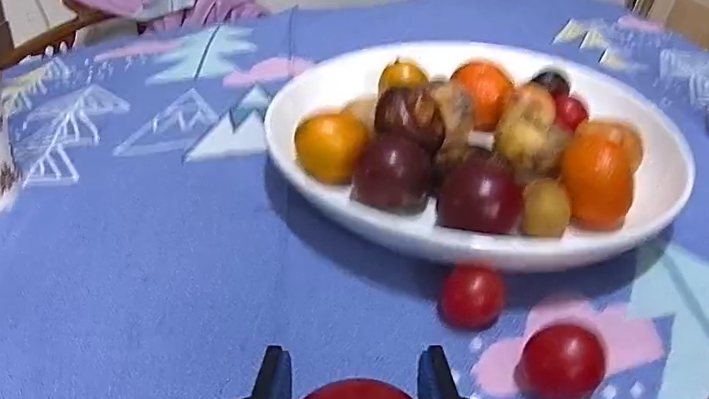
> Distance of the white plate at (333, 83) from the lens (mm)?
Along the camera's viewing axis, the white plate at (333, 83) is 362 mm out.
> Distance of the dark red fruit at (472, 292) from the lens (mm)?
Along the camera's viewing axis, the dark red fruit at (472, 292) is 212 mm out.
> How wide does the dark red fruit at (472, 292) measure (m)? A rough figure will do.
To fit around the dark red fruit at (472, 292), the fingers should spread 0.03 m.
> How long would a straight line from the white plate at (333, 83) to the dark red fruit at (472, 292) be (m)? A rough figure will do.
The straight-line distance between the white plate at (333, 83) and the dark red fruit at (472, 292) is 0.21 m.
